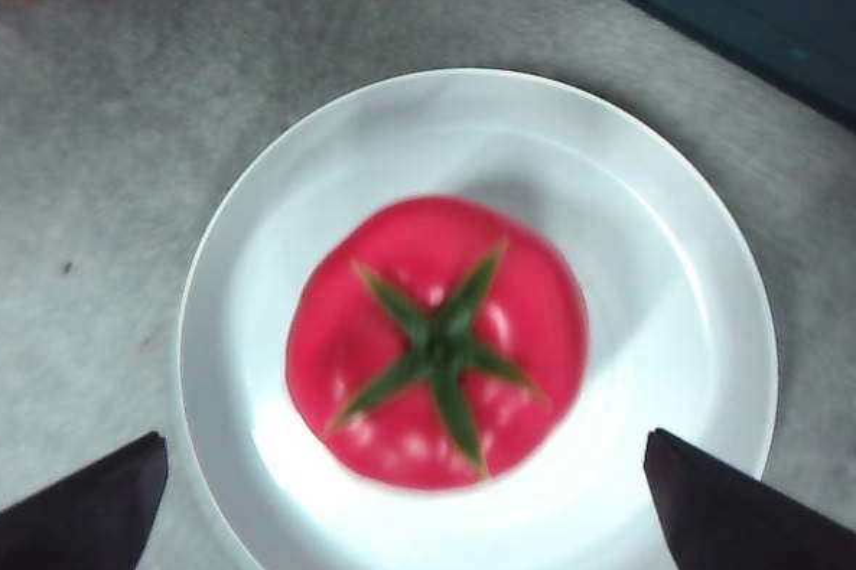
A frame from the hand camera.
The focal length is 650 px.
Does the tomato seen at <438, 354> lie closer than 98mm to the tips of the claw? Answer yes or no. Yes
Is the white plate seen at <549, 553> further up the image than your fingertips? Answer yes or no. No.
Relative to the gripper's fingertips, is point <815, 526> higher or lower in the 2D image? Point <815, 526> is lower in the 2D image.
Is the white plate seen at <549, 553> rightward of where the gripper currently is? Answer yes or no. Yes
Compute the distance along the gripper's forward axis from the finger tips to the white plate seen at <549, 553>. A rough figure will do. The along-axis distance from the fingertips to the white plate seen at <549, 553> works out to 6cm.
